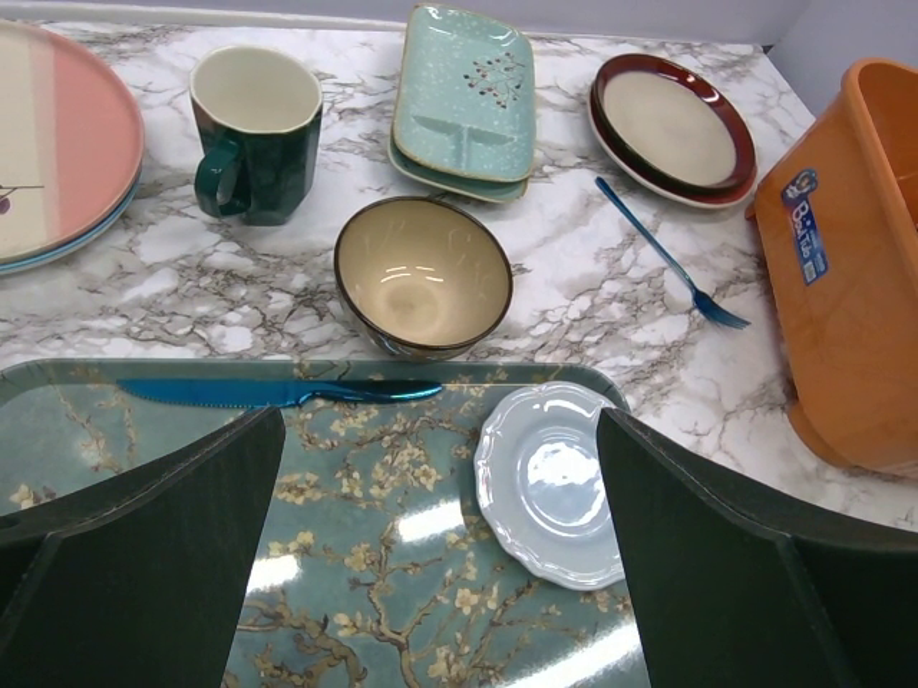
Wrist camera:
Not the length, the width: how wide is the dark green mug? Around 7.7 centimeters
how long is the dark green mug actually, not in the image Around 12.5 centimeters
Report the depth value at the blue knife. Around 37.1 centimeters
